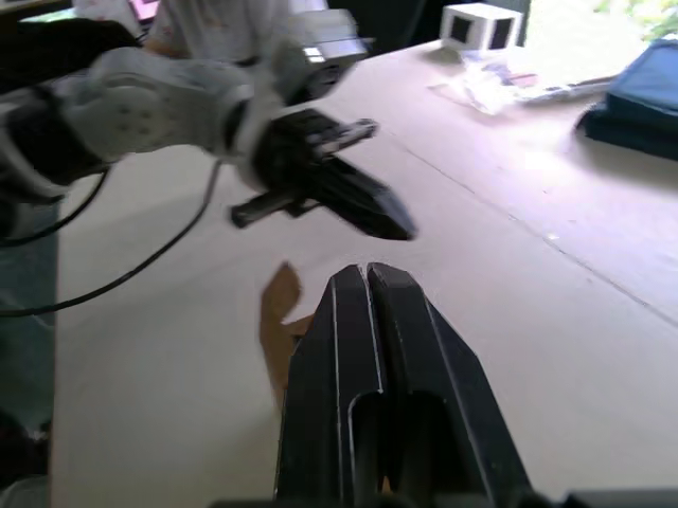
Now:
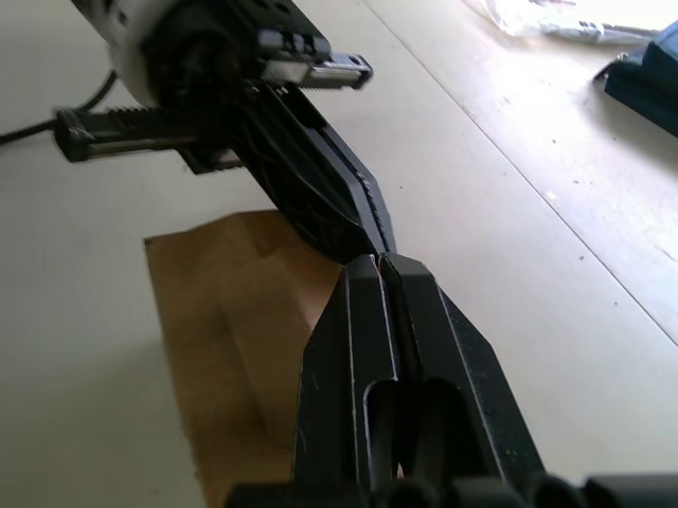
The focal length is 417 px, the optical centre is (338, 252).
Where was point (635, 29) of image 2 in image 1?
[598, 79]
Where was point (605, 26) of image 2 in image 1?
[570, 85]
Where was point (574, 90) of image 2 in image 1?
[557, 143]
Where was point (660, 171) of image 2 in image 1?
[649, 191]
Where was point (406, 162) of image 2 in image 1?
[425, 242]
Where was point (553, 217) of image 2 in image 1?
[557, 254]
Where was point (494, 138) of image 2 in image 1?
[494, 203]
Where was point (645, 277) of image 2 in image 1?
[650, 284]
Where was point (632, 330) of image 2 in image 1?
[645, 331]
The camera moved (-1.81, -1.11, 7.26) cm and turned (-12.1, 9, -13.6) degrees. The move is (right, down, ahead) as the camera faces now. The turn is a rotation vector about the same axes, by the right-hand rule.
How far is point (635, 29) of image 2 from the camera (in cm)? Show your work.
Match in image 1: (598, 79)
Lens distortion: small
Corrected for the turn = (598, 79) rotated by (12.1, -9, 13.6) degrees = (577, 50)
Shift in x = 577 − 635 = -58 px
Pixels from centre = 577 − 338 = 239 px
Depth = (focal length × move right − pixels from centre × move ahead) ÷ shift = (417 × (-1.81) − 239 × 7.26) ÷ (-58) = (-754.77 − 1735.14) ÷ (-58) = -2489.91 ÷ (-58) = 42.9 cm
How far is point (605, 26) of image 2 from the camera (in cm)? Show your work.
Match in image 1: (570, 85)
Lens distortion: small
Corrected for the turn = (570, 85) rotated by (12.1, -9, 13.6) degrees = (551, 47)
Shift in x = 551 − 605 = -54 px
Pixels from centre = 551 − 338 = 213 px
Depth = (focal length × move right − pixels from centre × move ahead) ÷ shift = (417 × (-1.81) − 213 × 7.26) ÷ (-54) = (-754.77 − 1546.38) ÷ (-54) = -2301.15 ÷ (-54) = 42.6 cm
